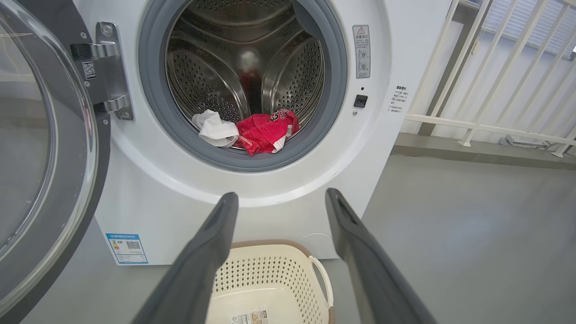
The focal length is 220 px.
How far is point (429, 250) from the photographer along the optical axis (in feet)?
2.21

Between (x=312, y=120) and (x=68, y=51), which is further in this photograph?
(x=312, y=120)

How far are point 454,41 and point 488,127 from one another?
59.9 centimetres

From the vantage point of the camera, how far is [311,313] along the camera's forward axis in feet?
1.38

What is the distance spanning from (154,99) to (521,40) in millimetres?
1646

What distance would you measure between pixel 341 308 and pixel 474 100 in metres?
1.45

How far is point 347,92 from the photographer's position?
1.232 ft

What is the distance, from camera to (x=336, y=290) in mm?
525

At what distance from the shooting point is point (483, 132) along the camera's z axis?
1.40 meters

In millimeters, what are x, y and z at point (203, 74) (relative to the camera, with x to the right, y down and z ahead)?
(-214, -214, 563)

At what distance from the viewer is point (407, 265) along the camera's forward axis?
0.61 m

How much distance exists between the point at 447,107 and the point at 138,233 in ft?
5.37

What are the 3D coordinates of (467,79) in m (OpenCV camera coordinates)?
(1.046, -0.450, 1.233)

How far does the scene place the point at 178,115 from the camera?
37.6 cm

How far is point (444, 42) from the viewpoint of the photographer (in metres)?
1.13

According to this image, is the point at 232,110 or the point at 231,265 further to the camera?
the point at 232,110

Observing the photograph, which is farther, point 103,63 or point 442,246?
point 442,246

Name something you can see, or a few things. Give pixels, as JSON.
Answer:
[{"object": "washing machine door", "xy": [45, 148]}]
